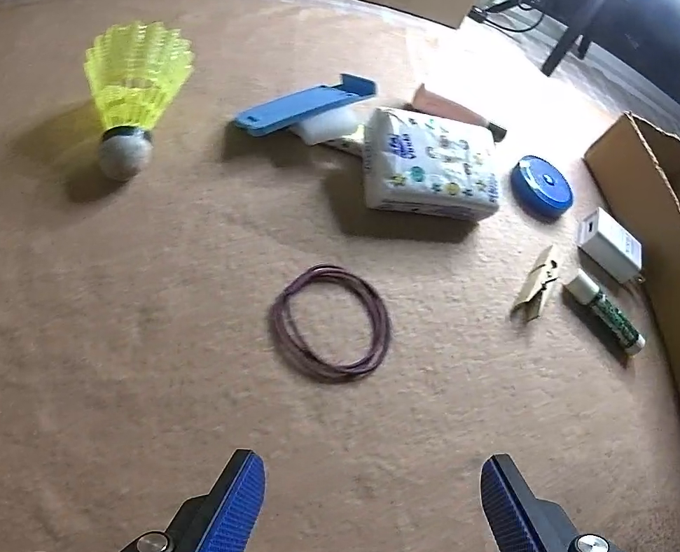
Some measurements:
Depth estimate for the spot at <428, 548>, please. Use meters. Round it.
0.15 meters.

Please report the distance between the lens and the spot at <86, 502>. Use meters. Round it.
0.12 meters.

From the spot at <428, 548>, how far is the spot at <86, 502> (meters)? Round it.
0.14 meters.

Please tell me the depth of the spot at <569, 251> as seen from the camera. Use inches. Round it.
11 inches.

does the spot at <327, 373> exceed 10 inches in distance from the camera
No.

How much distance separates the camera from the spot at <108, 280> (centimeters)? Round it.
17 centimeters.

